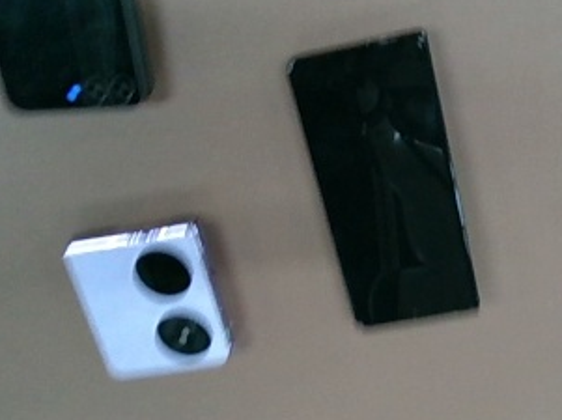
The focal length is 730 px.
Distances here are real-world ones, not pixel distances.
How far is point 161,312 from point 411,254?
14.4 centimetres

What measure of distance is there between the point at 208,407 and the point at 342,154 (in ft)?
0.619

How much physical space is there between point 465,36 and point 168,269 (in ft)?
0.658

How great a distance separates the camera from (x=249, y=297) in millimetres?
425

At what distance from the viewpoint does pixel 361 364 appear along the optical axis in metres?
0.431

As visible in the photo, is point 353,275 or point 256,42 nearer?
point 256,42

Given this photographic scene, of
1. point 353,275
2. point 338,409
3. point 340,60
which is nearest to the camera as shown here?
point 340,60

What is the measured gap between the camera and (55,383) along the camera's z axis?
467 mm

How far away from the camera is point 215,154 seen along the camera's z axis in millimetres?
394

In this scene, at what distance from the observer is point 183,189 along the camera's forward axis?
1.327 feet

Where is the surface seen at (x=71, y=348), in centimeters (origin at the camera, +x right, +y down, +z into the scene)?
(-12.4, 8.3, 45.6)

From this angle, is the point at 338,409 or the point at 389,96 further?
the point at 338,409

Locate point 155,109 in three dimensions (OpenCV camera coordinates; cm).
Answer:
(-6.3, -5.2, 39.0)

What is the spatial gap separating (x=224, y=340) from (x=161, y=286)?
0.047m

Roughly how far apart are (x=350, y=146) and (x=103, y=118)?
0.129 m

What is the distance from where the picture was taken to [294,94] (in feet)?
1.215

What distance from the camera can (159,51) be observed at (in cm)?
37.8

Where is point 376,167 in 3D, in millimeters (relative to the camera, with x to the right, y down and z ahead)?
(50, -22, 377)

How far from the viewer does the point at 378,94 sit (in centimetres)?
36.3

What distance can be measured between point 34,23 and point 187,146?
0.092 meters

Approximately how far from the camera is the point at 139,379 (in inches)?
18.02

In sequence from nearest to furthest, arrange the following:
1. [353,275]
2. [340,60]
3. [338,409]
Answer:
[340,60] → [353,275] → [338,409]

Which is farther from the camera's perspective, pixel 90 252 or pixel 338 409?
pixel 338 409
